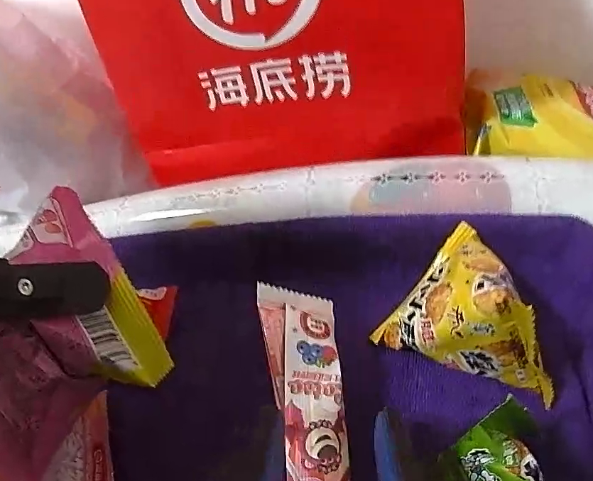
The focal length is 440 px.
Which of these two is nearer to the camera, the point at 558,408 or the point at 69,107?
the point at 558,408

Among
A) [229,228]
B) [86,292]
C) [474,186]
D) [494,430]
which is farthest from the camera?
[229,228]

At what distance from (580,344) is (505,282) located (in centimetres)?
6.5

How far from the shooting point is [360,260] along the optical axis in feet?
0.722

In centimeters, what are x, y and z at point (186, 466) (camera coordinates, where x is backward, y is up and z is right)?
(-16.8, -9.6, -5.0)

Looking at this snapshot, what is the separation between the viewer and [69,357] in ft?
0.473

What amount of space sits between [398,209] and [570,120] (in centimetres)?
15.1

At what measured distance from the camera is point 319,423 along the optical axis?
0.147 m

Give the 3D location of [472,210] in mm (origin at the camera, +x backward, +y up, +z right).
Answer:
(-207, 17, 87)

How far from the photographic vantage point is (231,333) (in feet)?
0.716

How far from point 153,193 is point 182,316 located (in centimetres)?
8.6

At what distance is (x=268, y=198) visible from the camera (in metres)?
0.240

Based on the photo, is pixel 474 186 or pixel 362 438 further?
pixel 474 186

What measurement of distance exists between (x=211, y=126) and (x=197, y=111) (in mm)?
14

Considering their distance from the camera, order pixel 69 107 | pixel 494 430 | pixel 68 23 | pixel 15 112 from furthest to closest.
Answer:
1. pixel 68 23
2. pixel 69 107
3. pixel 15 112
4. pixel 494 430

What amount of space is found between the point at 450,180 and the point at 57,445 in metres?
0.223

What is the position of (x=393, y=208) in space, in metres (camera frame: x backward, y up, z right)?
(-0.218, 0.017, 0.049)

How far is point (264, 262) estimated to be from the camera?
234mm

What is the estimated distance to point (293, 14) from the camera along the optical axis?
0.721ft

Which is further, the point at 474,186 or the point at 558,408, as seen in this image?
the point at 474,186

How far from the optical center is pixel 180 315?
0.767 feet

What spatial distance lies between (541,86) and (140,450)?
34.5cm

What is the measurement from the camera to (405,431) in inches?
3.70
